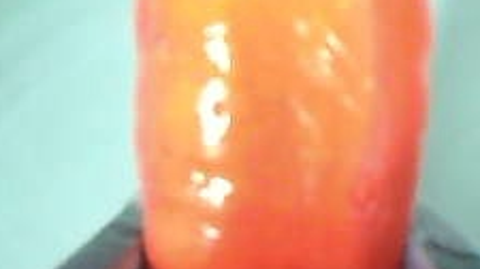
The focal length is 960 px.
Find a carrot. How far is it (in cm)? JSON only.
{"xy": [284, 30], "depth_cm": 10.5}
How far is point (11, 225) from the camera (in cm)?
20.9
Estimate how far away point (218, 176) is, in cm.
10.5
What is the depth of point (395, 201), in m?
0.110
